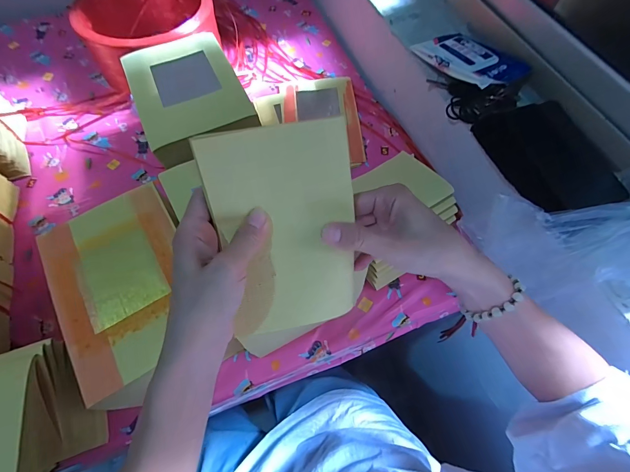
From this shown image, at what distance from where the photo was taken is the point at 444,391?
95.5 centimetres

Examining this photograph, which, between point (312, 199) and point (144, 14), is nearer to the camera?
point (312, 199)

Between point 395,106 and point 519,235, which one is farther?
point 395,106

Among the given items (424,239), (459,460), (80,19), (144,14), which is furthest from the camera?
(459,460)

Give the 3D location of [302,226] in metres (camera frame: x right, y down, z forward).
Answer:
(-0.010, -0.008, 0.265)

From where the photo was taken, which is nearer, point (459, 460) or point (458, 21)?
point (458, 21)

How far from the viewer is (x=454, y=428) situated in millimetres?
943

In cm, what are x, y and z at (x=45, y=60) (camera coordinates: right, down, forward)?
(-60.3, -39.3, 71.1)

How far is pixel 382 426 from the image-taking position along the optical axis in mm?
528

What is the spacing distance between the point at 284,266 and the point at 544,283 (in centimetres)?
35.4

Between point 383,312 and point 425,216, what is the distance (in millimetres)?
271

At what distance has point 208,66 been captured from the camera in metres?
0.512

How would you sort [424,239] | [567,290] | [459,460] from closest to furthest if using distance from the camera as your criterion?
[424,239] → [567,290] → [459,460]

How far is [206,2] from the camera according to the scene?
63.1 centimetres

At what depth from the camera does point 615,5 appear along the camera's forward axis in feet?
2.421

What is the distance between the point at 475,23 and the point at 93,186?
0.726m

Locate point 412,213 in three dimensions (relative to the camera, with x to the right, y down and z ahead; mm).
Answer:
(78, -18, 256)

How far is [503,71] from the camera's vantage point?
0.475m

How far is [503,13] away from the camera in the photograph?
0.492 m

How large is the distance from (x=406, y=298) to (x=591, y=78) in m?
0.375

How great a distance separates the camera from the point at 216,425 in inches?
22.98

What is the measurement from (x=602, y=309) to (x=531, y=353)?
0.525ft

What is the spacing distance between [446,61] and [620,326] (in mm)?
423
